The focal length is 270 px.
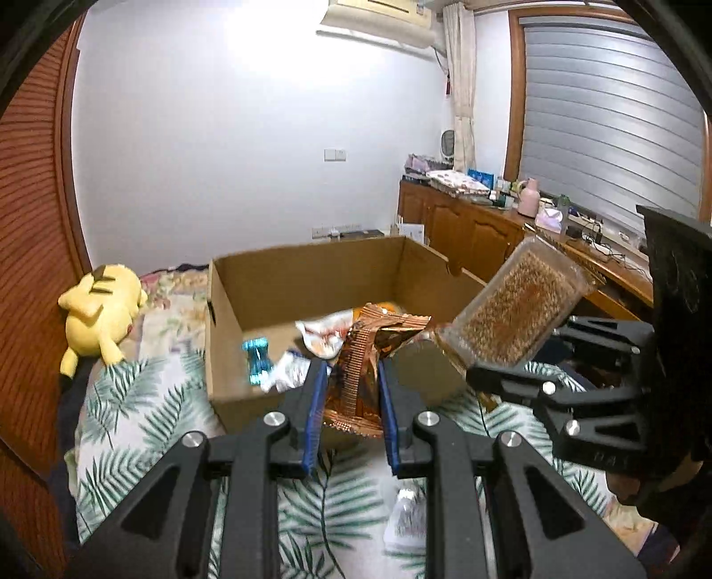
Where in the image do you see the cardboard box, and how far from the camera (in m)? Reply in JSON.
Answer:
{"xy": [311, 267], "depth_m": 0.392}

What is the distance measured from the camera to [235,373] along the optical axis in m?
0.242

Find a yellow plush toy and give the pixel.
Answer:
(100,311)

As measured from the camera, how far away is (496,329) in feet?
0.464

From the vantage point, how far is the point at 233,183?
160.9 centimetres

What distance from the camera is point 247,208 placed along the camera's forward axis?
1.742m

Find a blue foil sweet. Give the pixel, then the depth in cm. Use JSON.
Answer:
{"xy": [257, 361], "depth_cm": 33.1}

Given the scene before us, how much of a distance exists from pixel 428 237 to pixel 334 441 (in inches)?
76.03

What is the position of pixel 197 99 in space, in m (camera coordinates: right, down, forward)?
(-0.984, -1.237, 1.182)

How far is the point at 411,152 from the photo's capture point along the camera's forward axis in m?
2.039

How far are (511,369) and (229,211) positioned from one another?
1.933 m

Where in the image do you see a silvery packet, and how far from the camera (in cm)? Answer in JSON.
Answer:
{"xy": [407, 511], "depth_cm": 18.8}

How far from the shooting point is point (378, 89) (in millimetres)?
1637

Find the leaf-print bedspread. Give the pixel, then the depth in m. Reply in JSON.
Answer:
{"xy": [133, 401], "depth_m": 0.249}

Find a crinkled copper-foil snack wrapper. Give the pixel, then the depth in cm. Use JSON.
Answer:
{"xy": [360, 356], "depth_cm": 11.5}

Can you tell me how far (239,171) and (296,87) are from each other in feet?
2.296

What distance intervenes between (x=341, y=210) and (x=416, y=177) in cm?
64.7

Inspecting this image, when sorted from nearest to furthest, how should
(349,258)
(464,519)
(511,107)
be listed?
(464,519) → (349,258) → (511,107)

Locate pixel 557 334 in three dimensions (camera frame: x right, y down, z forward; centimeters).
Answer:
(13.1, 2.5, 13.9)

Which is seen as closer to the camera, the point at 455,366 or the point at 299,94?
the point at 455,366

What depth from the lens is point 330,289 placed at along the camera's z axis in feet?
1.396

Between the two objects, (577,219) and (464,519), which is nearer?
(464,519)

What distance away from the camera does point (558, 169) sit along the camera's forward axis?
1.268 metres
